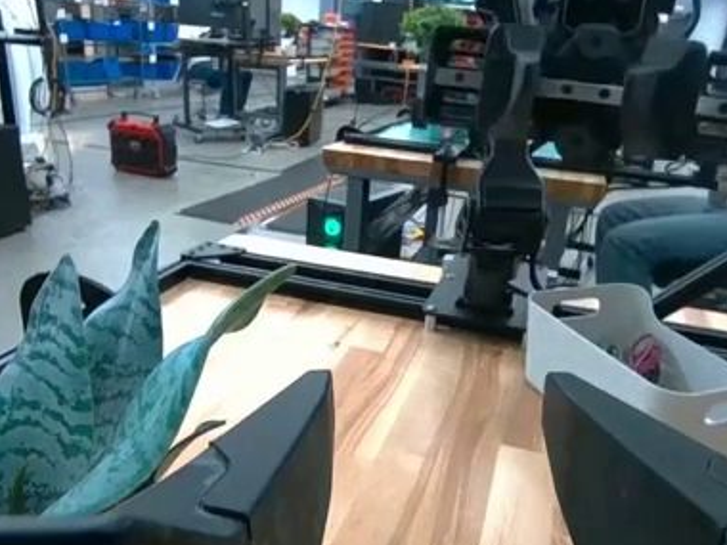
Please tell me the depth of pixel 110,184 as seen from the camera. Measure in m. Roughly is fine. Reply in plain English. About 4.6 metres.
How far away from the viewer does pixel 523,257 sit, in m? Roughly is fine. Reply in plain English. The depth is 0.7 metres.
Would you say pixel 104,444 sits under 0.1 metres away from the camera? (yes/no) No
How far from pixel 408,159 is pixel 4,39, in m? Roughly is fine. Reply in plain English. It comes to 3.3 metres.
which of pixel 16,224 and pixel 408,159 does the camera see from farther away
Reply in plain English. Pixel 16,224 lies farther out.
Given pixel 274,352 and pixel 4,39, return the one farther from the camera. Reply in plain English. I think pixel 4,39.
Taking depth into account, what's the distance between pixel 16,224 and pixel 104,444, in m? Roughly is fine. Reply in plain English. Just about 3.7 metres.
